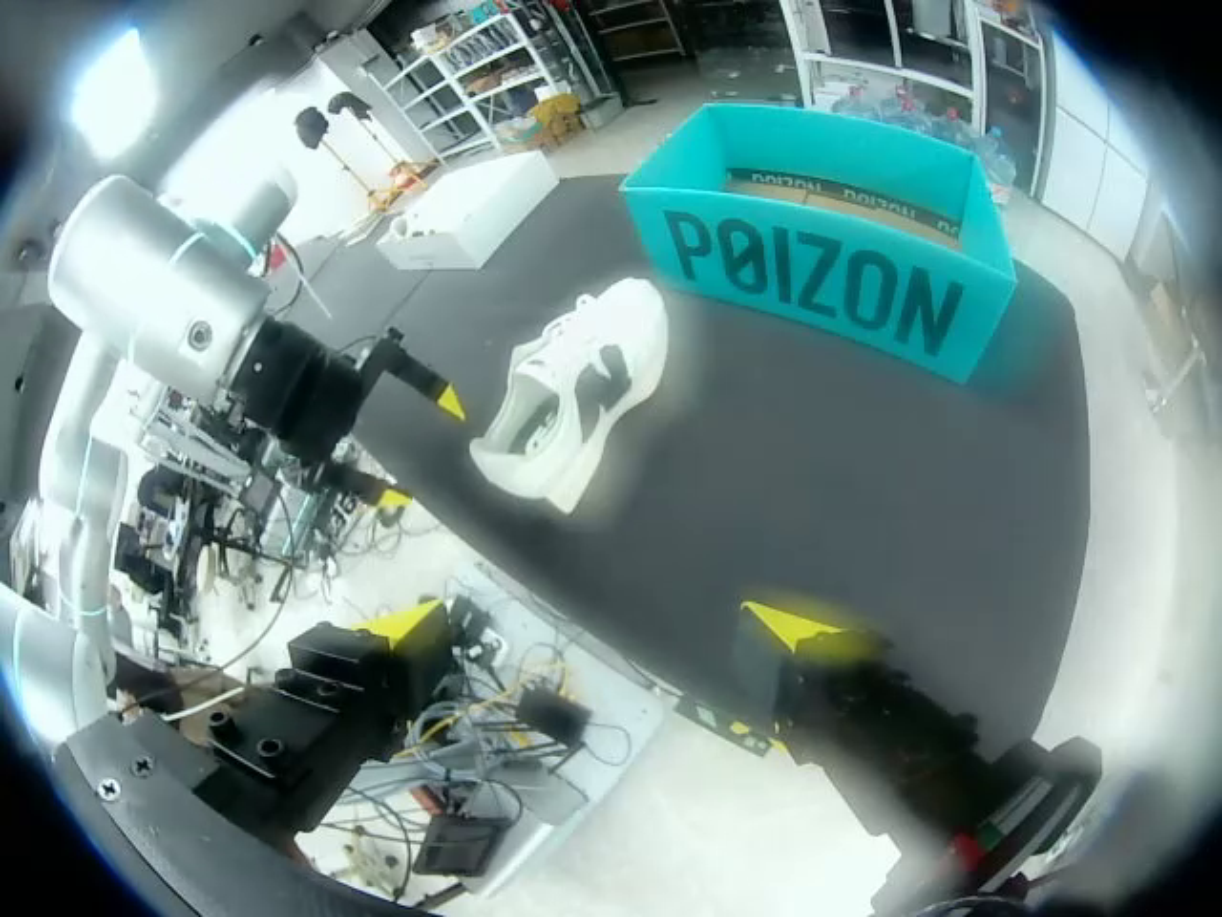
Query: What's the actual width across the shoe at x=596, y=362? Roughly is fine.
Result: Looks like 13 cm.
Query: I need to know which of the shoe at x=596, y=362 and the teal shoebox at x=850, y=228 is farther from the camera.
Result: Farther: the shoe
